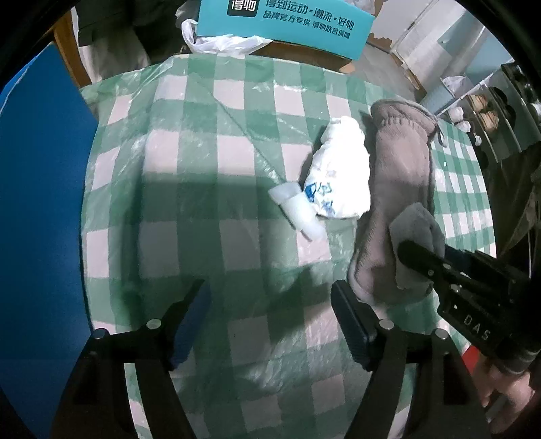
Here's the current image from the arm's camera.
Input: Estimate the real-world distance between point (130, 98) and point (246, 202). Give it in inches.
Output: 6.3 in.
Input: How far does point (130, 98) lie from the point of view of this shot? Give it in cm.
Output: 13.6 cm.
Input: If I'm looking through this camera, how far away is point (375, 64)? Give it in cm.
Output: 89.1 cm.
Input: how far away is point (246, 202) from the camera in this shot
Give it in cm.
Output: 14.8 cm.
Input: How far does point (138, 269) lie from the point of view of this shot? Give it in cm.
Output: 11.1 cm.
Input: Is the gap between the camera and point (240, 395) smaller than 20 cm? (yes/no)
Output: Yes.
